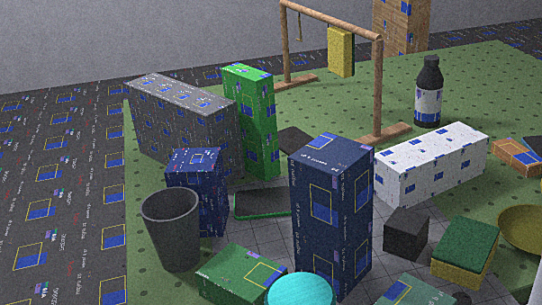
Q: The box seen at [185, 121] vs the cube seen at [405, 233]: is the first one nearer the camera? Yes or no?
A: No.
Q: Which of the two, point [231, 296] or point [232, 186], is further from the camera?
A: point [232, 186]
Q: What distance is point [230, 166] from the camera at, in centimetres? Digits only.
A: 89.1
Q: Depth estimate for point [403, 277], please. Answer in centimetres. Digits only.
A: 62.5
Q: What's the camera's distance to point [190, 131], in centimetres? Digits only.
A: 86.4
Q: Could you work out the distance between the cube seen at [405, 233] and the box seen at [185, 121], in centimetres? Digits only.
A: 40.3
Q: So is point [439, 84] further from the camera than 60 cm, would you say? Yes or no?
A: Yes.
